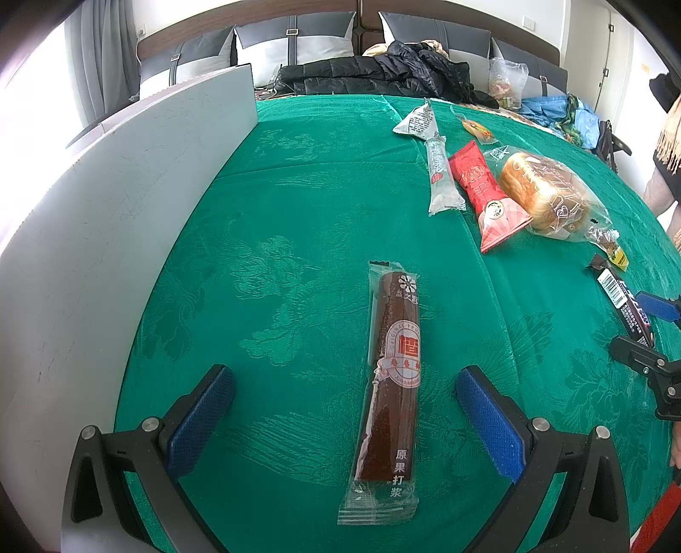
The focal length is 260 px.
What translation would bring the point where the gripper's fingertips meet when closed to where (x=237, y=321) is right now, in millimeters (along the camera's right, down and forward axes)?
(-56, -19, 1)

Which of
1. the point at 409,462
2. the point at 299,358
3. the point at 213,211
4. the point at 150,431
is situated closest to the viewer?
the point at 150,431

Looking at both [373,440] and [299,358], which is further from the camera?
[299,358]

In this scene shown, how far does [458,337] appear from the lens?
12.5cm

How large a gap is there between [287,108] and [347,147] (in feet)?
0.731

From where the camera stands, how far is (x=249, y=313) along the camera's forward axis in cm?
13.5

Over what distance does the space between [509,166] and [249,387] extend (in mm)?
253

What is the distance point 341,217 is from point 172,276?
0.409 ft

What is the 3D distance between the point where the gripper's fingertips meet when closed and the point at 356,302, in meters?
0.031

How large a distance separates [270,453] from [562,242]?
0.266 metres

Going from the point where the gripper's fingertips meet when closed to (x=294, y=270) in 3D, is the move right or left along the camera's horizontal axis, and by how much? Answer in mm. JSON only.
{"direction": "left", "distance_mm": 28}

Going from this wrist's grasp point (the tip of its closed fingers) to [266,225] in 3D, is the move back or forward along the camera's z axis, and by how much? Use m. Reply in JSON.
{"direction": "forward", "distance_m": 0.045}

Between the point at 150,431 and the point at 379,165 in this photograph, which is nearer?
the point at 150,431

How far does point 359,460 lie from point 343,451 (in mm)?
12

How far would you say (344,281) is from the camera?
14.6 cm

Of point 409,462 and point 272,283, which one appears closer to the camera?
point 409,462

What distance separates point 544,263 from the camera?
0.511ft

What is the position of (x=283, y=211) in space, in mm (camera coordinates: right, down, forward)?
(-44, -60, 185)

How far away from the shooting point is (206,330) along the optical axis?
12.8cm

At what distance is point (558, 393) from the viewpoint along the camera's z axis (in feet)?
0.331

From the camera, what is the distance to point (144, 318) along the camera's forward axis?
0.429 feet

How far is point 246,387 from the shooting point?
11.1 centimetres

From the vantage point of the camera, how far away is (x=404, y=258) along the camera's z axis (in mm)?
156

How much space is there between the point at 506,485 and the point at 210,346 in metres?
0.163

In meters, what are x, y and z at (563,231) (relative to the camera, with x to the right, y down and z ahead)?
(0.184, -0.051, 0.158)

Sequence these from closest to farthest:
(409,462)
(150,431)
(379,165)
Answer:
(150,431) < (409,462) < (379,165)

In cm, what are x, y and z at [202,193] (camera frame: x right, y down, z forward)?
(-12.8, -9.0, 20.3)
